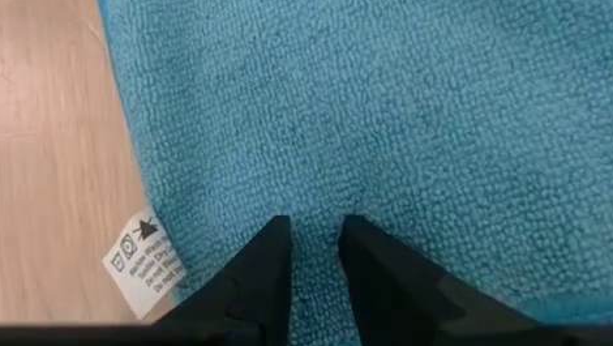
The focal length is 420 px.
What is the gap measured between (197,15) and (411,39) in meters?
0.064

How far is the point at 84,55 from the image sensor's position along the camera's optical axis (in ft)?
0.453

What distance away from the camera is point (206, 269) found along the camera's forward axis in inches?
4.58

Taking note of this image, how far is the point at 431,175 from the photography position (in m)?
0.106

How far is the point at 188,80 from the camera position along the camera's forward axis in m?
0.124

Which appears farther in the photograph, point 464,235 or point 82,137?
point 82,137

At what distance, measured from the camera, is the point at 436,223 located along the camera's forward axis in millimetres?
104

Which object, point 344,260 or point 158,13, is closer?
point 344,260

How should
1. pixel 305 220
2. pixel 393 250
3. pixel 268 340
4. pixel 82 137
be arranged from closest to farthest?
1. pixel 268 340
2. pixel 393 250
3. pixel 305 220
4. pixel 82 137

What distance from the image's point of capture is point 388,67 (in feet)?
0.366

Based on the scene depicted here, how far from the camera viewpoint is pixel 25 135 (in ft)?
0.468

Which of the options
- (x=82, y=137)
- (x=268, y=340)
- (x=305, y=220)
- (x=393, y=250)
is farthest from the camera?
(x=82, y=137)

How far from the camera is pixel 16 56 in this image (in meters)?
0.147

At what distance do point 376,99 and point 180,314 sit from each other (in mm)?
74

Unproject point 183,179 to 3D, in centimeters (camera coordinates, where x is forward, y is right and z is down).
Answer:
(12.0, -3.6, 0.2)

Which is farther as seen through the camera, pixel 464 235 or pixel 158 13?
pixel 158 13

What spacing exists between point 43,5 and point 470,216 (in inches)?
6.17

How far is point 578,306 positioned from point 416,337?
0.164 feet

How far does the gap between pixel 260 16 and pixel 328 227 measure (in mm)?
64

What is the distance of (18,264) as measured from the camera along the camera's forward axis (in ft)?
0.456

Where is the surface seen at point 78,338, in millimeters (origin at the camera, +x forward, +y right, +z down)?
(34, -19, 14)

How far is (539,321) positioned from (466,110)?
0.197ft

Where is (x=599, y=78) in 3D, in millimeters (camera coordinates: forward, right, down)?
(100, 68, -22)
